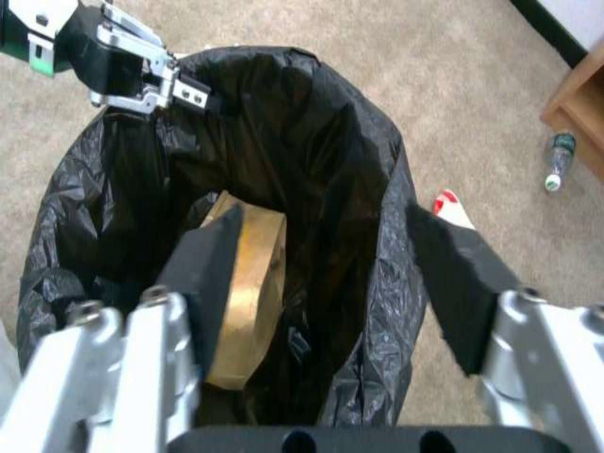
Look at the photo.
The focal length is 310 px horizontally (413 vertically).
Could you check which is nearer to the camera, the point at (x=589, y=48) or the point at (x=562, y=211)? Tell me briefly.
Going with the point at (x=562, y=211).
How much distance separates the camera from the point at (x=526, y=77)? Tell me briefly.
It's roughly 1024 mm from the lens.
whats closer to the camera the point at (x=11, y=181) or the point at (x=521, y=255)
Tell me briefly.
The point at (x=11, y=181) is closer.
